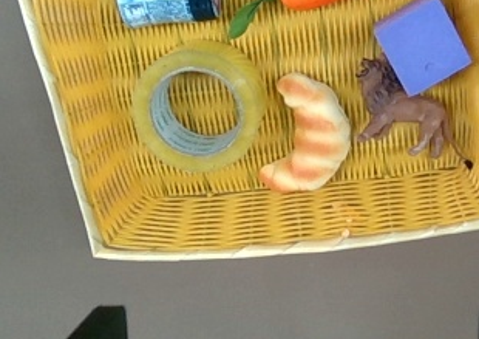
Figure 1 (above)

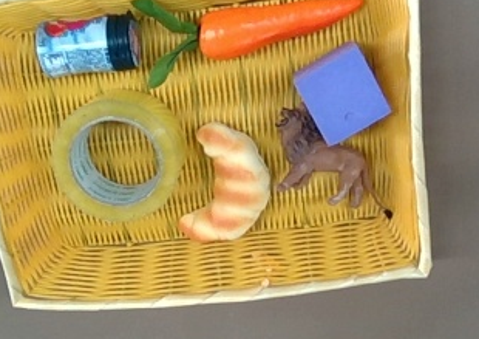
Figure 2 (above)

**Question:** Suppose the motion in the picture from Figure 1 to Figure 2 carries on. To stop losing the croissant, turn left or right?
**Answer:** left

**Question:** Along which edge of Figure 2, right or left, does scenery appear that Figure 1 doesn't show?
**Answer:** right

